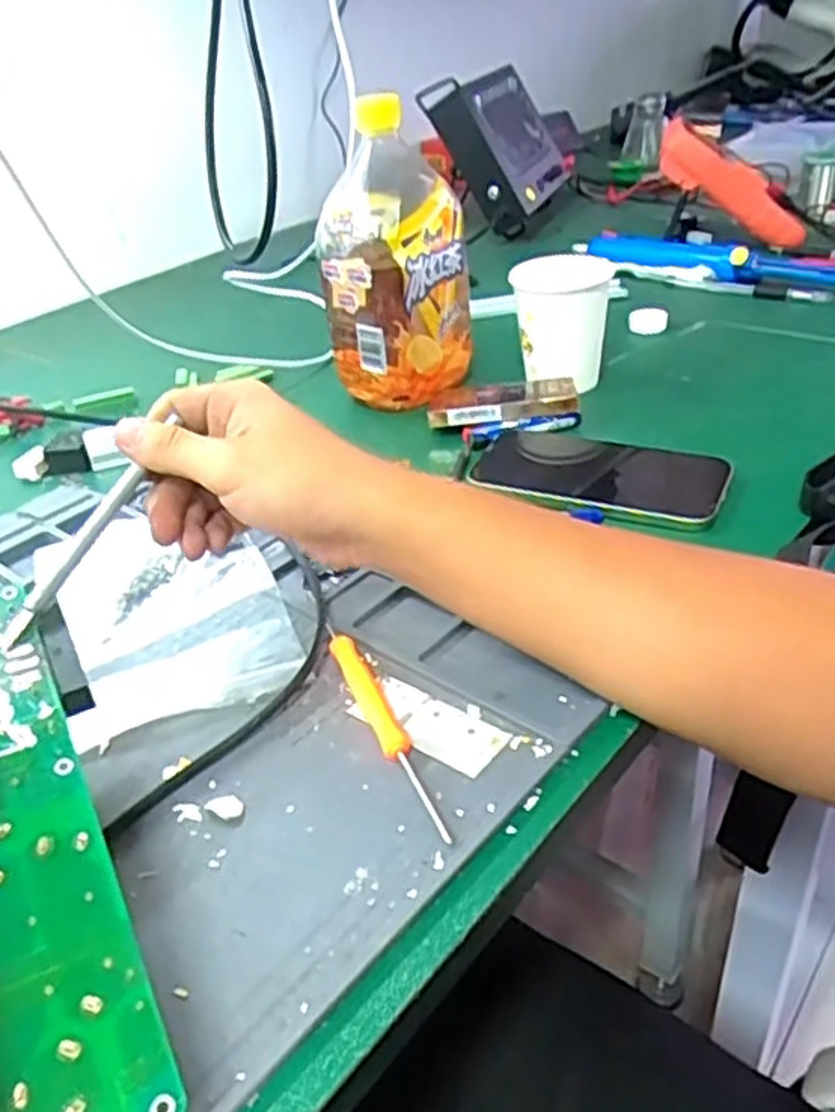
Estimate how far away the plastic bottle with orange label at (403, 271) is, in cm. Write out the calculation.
Edges: (377, 92), (407, 410)
Actual span across the line of sight ≈ 22.7 cm
Apparent span = √((407 - 377)² + (410 - 92)²) = 319 px
Focal length ≈ 880 px
Depth = focal length · actual span / apparent span = 880 · 22.7 / 319 = 62.6 cm
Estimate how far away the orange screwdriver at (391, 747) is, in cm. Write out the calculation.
Edges: (338, 633), (446, 844)
Actual span across the line of sight ≈ 10.2 cm
Apparent span = √((446 - 338)² + (844 - 633)²) = 237 px
Depth = focal length · actual span / apparent span = 880 · 10.2 / 237 = 37.9 cm
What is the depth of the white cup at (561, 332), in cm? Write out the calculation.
Edges: (579, 254), (579, 394)
Actual span across the line of sight ≈ 10.0 cm
Apparent span = 394 - 254 = 140 px
Depth = focal length · actual span / apparent span = 880 · 10.0 / 140 = 62.9 cm
